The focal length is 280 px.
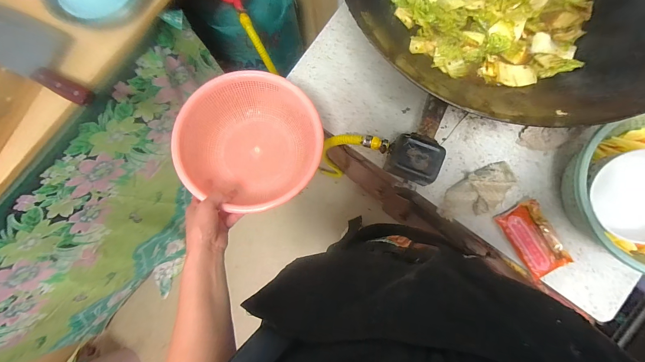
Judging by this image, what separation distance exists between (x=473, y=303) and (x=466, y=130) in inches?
18.30

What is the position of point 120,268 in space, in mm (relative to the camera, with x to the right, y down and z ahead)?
(-709, 306, 981)

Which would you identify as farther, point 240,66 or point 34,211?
point 240,66

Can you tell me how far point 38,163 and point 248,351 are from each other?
0.648 meters

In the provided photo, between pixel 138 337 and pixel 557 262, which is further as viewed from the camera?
pixel 138 337

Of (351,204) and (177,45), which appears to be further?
(351,204)

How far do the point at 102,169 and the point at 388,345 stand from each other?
0.801 m

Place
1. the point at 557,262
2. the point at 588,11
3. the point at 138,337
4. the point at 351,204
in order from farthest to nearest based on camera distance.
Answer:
the point at 138,337 → the point at 351,204 → the point at 557,262 → the point at 588,11

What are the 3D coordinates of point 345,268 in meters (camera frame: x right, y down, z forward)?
(0.022, 0.085, 0.270)

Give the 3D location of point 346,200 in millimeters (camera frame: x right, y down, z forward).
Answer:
(109, 89, 1286)

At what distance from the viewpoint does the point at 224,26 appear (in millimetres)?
862

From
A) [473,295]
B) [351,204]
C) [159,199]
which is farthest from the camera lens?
[351,204]

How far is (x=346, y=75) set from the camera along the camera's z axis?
2.041 ft

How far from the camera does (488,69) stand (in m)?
0.435

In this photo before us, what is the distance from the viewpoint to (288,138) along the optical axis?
549mm

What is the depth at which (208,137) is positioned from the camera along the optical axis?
52.3cm

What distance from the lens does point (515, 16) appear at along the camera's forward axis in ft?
1.415

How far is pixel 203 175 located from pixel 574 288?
726 mm

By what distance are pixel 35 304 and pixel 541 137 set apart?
1.312 meters

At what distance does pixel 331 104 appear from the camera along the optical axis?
0.606m

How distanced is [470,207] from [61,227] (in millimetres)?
959

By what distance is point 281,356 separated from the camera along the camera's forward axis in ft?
0.678

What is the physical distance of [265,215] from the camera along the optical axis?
1254 millimetres
